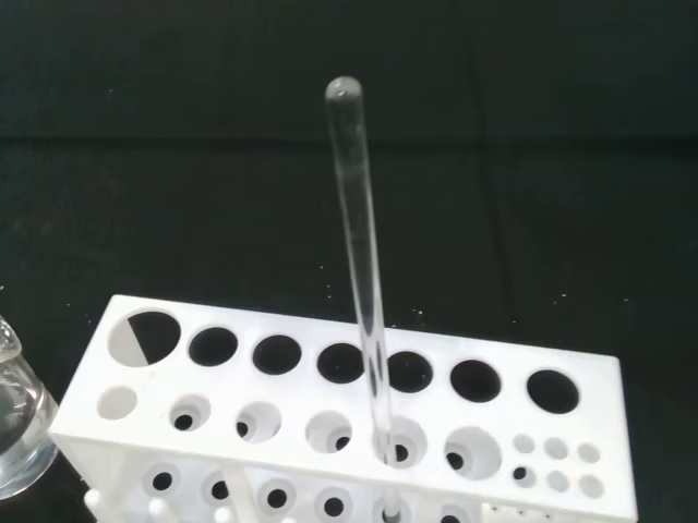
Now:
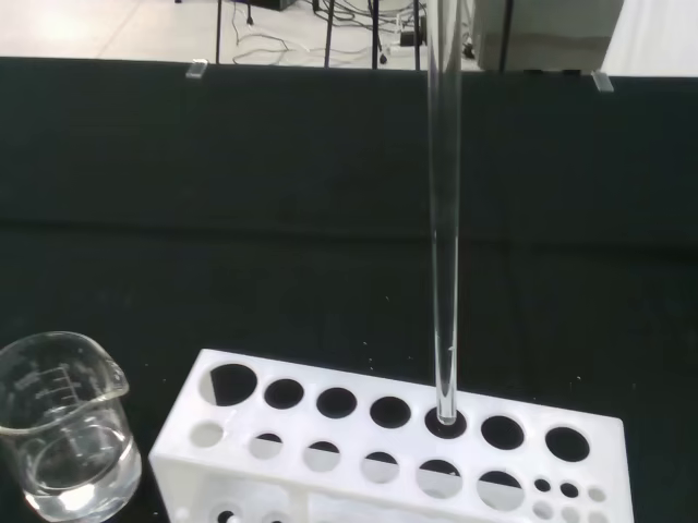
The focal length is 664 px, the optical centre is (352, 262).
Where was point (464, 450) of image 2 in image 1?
[429, 405]
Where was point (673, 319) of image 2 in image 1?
[671, 223]
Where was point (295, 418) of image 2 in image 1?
[226, 377]
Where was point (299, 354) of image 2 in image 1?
[246, 285]
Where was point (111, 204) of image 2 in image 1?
[24, 115]
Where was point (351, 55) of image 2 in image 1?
out of view
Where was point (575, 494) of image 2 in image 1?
[563, 454]
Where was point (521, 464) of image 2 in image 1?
[498, 419]
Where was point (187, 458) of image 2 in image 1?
[93, 434]
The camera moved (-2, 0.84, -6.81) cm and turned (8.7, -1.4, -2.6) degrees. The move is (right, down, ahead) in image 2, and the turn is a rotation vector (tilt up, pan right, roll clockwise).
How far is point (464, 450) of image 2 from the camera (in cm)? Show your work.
In image 1: (429, 405)
Lens distortion: small
With the camera's turn undone = (429, 405) rotated by (-8.7, 1.4, 2.6) degrees = (440, 520)
Shift in y = 520 − 450 = 70 px
Pixels from centre = 520 − 262 = 258 px
Depth = (focal length × move down − pixels from centre × move ahead) / shift = (664 × 0.84 − 258 × (-6.81)) / 70 = (557.76 − (-1756.98)) / 70 = 2314.74 / 70 = 33.1 cm
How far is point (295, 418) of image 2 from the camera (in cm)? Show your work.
In image 1: (226, 377)
Lens distortion: small
With the camera's turn undone = (226, 377) rotated by (-8.7, 1.4, 2.6) degrees = (231, 478)
Shift in x = 231 − 295 = -64 px
Pixels from centre = 231 − 352 = -121 px
Depth = (focal length × move right − pixels from centre × move ahead) / shift = (664 × (-2) − (-121) × (-6.81)) / (-64) = (-1328 − 824.01) / (-64) = -2152.01 / (-64) = 33.6 cm
